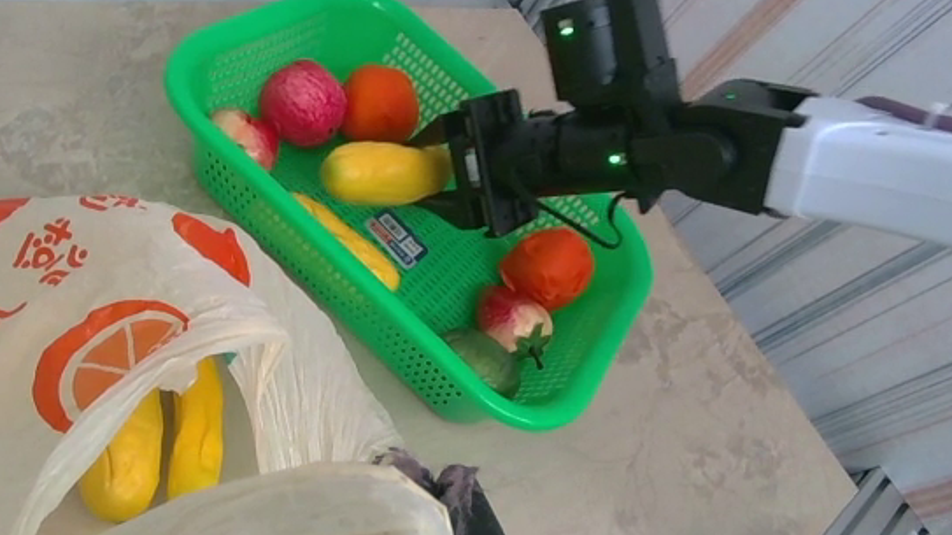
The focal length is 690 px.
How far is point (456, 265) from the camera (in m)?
0.605
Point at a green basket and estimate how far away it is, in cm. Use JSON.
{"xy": [337, 23], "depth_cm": 59.9}
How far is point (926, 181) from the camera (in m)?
0.326
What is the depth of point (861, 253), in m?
0.722
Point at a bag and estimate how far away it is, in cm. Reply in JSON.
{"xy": [30, 320], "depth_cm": 25.9}
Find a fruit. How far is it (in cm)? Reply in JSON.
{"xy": [302, 100], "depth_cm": 54.2}
